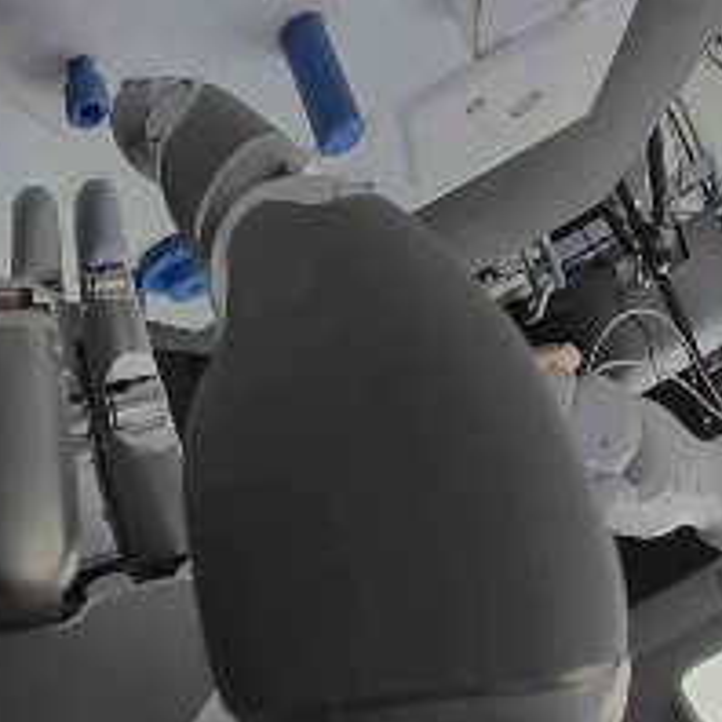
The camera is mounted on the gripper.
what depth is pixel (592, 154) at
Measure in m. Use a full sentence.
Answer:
Relative to the camera, pixel (592, 154) sits at a depth of 0.515 m.
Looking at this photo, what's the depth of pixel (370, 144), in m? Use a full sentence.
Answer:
Pixel (370, 144) sits 0.261 m from the camera.
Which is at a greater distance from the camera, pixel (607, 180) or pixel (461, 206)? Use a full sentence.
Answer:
From the camera's viewpoint, the farther of pixel (607, 180) and pixel (461, 206) is pixel (607, 180).
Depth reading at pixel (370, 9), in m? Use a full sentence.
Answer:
The estimated depth of pixel (370, 9) from the camera is 0.171 m.
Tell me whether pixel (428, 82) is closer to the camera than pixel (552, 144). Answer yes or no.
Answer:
yes
